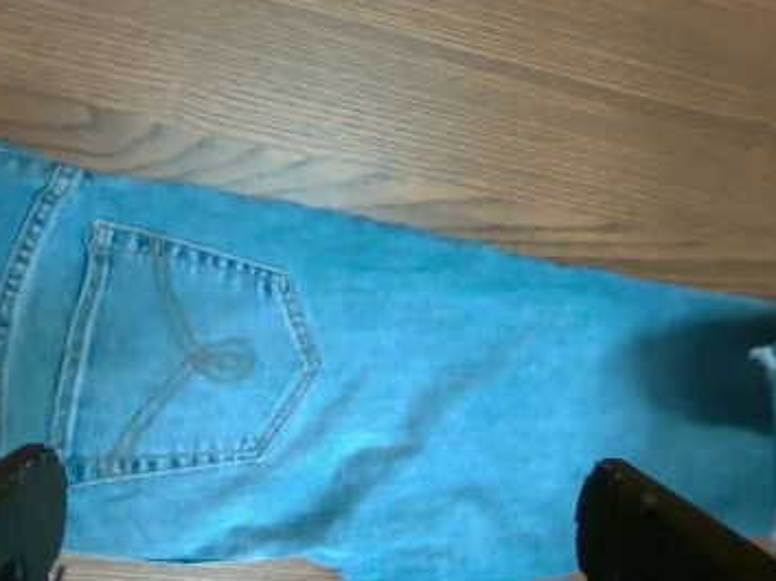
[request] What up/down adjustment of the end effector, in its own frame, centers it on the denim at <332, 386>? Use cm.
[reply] The up/down offset of the denim at <332, 386> from the tool axis, in the gripper frame, is 21.1 centimetres down.
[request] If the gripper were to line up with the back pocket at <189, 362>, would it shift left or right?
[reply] Pretty sure it's left.
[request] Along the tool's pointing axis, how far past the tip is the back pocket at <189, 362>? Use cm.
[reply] Around 27.2 centimetres to go.
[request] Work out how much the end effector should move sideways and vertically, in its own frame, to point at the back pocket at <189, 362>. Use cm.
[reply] Move the gripper 8.1 centimetres to the left and 18.2 centimetres down.
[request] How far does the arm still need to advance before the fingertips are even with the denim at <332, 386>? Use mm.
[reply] 287 millimetres ahead.
